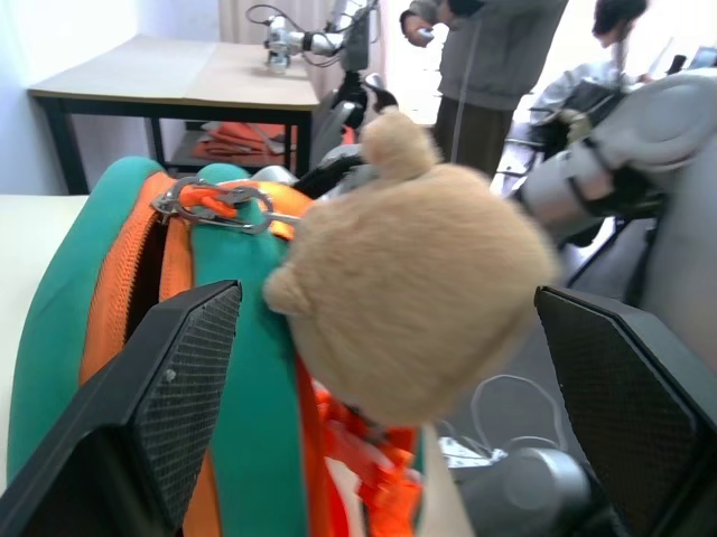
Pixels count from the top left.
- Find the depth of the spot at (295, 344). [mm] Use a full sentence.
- The camera depth at the spot at (295, 344) is 148 mm.
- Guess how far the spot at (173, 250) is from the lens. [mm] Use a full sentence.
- Looking through the camera, the spot at (173, 250) is about 144 mm away.
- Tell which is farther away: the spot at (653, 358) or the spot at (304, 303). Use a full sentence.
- Looking at the spot at (653, 358) and the spot at (304, 303), the one further back is the spot at (304, 303).
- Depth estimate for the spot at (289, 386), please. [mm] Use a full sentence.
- The z-distance from the camera to the spot at (289, 386) is 143 mm.
